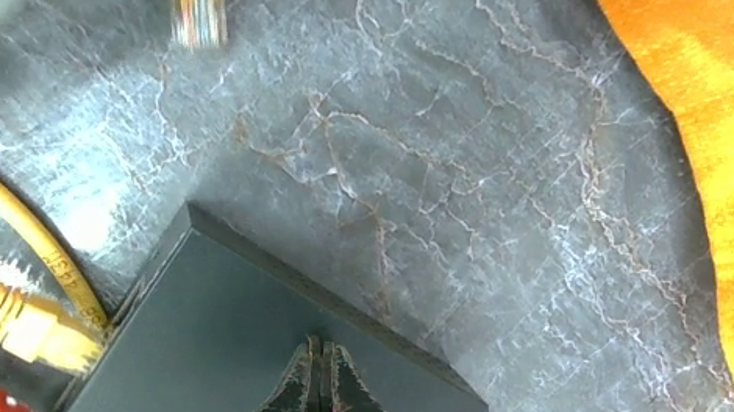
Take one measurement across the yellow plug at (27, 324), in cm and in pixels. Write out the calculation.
Real size ≈ 1.4 cm
Opposite edges: (17, 354), (37, 297)
Size in the image = sqrt((37 - 17)^2 + (354 - 297)^2) = 60 px
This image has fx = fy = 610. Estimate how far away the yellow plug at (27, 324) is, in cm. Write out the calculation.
Distance from the camera = focal length * real size / size in the image = 610 * 1.4 / 60 = 14.2 cm
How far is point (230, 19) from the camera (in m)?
0.146
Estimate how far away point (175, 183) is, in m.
0.158
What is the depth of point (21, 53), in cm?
13.9
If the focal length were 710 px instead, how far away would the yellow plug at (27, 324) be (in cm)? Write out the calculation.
Distance from the camera = focal length * real size / size in the image = 710 * 1.4 / 60 = 16.6 cm
